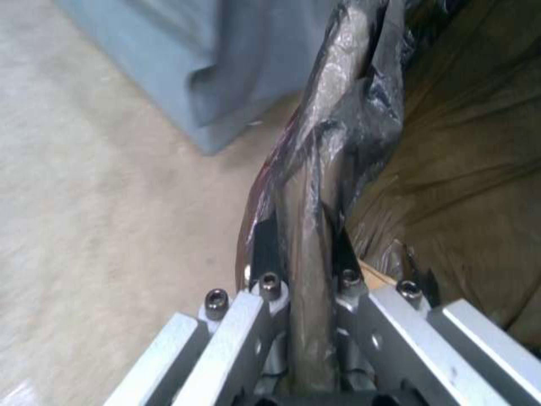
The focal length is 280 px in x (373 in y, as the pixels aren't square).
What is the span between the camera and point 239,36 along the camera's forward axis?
0.276 m

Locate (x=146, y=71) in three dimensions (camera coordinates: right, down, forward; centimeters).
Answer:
(-20.2, -16.7, 44.7)

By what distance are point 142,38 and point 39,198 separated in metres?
0.227

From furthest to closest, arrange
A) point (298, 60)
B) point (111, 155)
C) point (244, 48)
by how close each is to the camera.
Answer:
point (111, 155) → point (298, 60) → point (244, 48)

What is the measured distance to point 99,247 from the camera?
0.369m

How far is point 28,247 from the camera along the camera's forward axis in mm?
353

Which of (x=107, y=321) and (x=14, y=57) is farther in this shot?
(x=14, y=57)

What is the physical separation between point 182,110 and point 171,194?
0.325 feet

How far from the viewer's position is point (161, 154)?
18.02 inches

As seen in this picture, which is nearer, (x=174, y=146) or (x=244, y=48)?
(x=244, y=48)

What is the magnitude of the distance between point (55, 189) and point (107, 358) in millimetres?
216

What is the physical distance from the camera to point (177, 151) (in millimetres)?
467

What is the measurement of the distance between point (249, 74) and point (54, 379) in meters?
0.330

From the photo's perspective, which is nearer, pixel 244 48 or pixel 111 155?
pixel 244 48

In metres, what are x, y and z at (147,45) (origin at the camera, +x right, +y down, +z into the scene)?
(-0.178, -0.177, 0.398)

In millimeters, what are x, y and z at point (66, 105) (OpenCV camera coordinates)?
(-355, -133, 474)

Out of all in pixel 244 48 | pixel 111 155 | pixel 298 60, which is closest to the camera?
pixel 244 48

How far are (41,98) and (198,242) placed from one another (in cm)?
35.5

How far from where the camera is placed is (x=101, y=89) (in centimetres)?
50.4

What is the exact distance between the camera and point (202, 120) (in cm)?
32.9

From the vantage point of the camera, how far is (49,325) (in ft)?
1.040

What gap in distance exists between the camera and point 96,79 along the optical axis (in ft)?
1.688

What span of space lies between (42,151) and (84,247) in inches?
6.38
